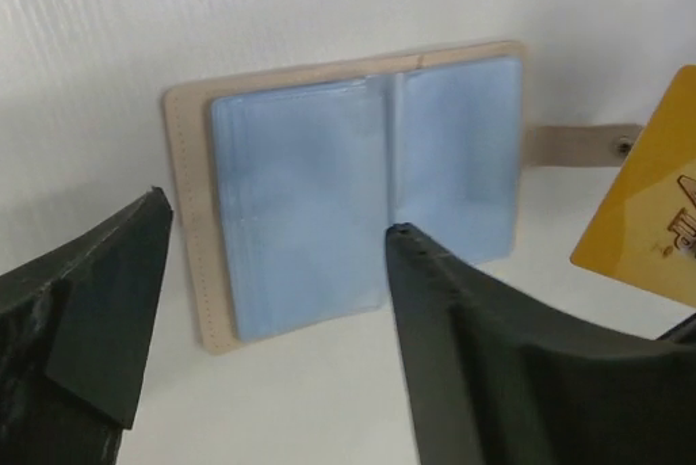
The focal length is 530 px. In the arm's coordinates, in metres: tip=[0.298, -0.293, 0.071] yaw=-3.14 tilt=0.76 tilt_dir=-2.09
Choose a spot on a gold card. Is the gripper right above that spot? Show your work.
Gold card: pixel (666, 195)
Spot straight below the gripper: (221, 190)
Gap right in the image ≈ 0.130 m
Gap up in the image ≈ 0.002 m
Image right, in the arm's axes = (cos(yaw), sin(yaw)) = (cos(-3.14), sin(-3.14)) = (-1.000, -0.002)
Image up, in the arm's axes = (-sin(yaw), cos(yaw)) = (0.002, -1.000)
Move = gap right * image right + gap up * image up = 0.130 * (-1.000, -0.002) + 0.002 * (0.002, -1.000) = (-0.130, -0.002) m
Target = tip + move = (0.298, -0.293) + (-0.130, -0.002) = (0.168, -0.295) m
Length of the move = sqrt((-0.130)^2 + (-0.002)^2) = 0.130 m
Lined up (within 0.02 m)? 0.130 >= 0.02, so no
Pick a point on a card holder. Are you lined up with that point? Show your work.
Card holder: pixel (324, 164)
Spot straight below the gripper: (221, 190)
Gap right in the image ≈ 0.042 m
Gap up in the image ≈ 0.006 m
Image right, in the arm's axes = (cos(yaw), sin(yaw)) = (cos(-3.14), sin(-3.14)) = (-1.000, -0.002)
Image up, in the arm's axes = (-sin(yaw), cos(yaw)) = (0.002, -1.000)
Move = gap right * image right + gap up * image up = 0.042 * (-1.000, -0.002) + 0.006 * (0.002, -1.000) = (-0.042, -0.006) m
Target = tip + move = (0.298, -0.293) + (-0.042, -0.006) = (0.256, -0.299) m
Length of the move = sqrt((-0.042)^2 + (-0.006)^2) = 0.042 m
Lined up (within 0.02 m)? 0.042 >= 0.02, so no
